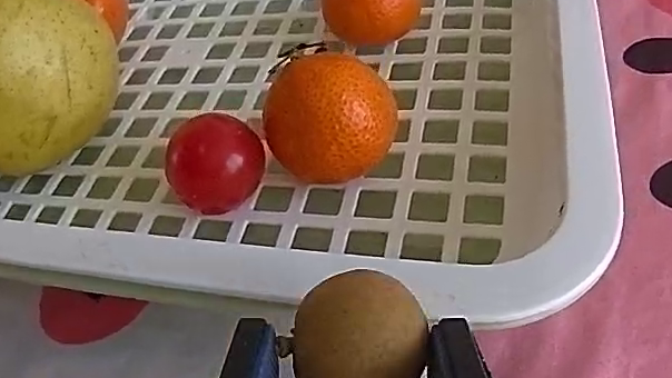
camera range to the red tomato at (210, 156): 7.4 in.
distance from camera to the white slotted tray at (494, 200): 7.6 in.
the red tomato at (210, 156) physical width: 1.1 in.
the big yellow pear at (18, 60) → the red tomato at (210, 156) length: 2.7 in.
